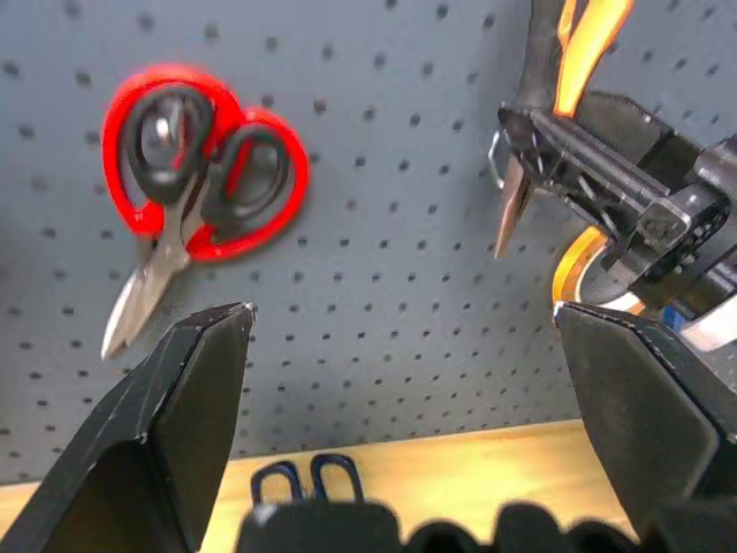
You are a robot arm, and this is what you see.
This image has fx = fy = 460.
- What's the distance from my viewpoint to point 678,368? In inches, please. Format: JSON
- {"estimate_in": 2.8}
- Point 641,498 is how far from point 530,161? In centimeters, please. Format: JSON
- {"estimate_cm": 14.4}
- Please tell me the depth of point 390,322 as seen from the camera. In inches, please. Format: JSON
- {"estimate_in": 12.3}
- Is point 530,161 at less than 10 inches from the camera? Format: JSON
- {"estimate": true}
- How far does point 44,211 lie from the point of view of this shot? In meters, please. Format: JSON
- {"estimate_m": 0.215}
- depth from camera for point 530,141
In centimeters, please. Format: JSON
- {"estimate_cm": 18.4}
